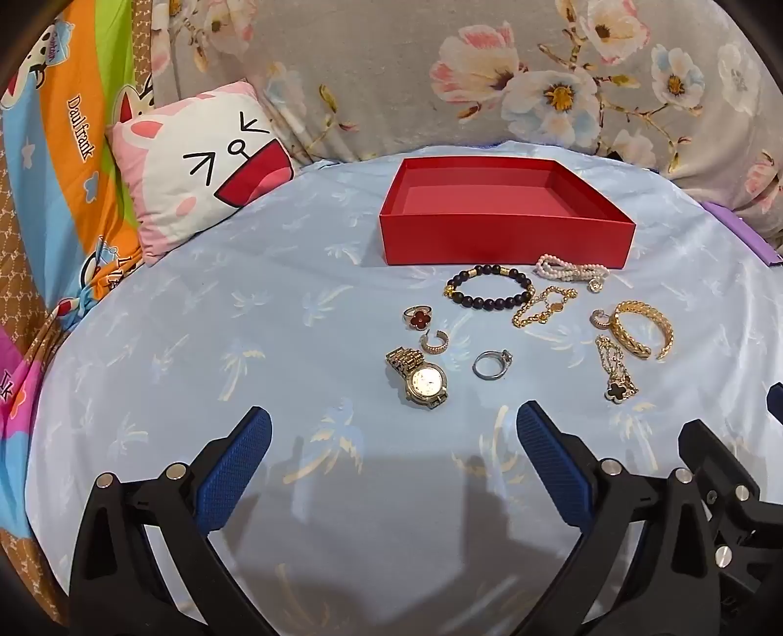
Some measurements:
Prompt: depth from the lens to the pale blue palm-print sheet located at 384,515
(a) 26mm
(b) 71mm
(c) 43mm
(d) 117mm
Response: d

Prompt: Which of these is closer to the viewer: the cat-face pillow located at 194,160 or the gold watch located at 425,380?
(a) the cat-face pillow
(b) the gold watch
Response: b

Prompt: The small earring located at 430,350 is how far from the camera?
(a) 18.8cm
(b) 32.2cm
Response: a

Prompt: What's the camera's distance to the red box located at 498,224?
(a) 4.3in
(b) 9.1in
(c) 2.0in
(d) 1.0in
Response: b

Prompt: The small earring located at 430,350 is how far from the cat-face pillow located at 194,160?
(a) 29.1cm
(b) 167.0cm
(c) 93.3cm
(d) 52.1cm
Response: d

